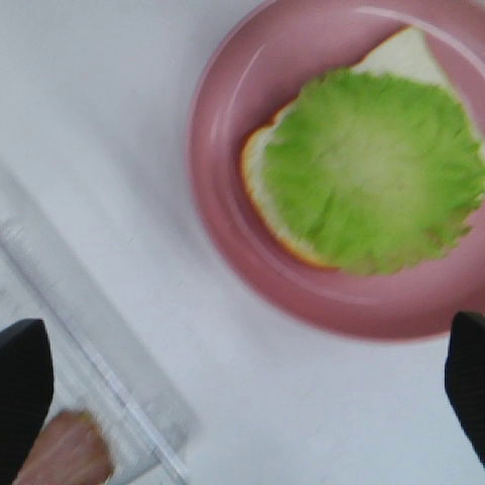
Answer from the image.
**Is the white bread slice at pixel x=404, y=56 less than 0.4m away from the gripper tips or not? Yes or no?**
Yes

